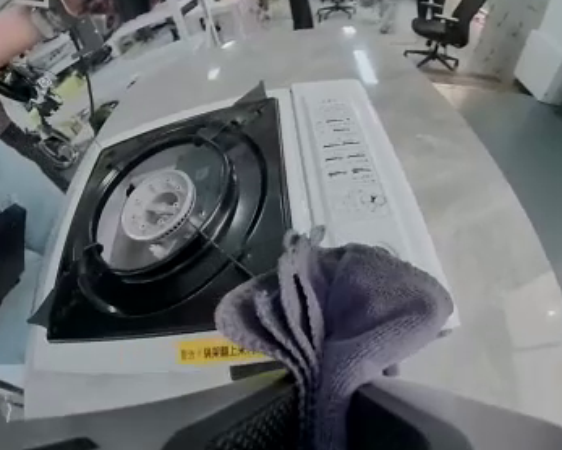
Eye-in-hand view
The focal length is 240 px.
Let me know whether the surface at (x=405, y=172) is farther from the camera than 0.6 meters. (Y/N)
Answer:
N
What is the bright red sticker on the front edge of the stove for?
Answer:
The sticker is yellow, not red.
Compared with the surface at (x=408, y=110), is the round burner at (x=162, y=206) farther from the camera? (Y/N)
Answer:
N
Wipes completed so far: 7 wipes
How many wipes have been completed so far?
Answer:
7 wipes
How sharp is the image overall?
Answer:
It is somewhat soft and grainy, with fine details such as the small printing hard to read.
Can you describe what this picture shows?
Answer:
A gripper holds a bunched purplish-grey cloth over a white and black single-burner portable stove on a grey table, with office chairs in the background.
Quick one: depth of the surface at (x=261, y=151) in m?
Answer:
0.205 meters
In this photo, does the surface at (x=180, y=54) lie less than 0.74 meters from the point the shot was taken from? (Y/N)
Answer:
N
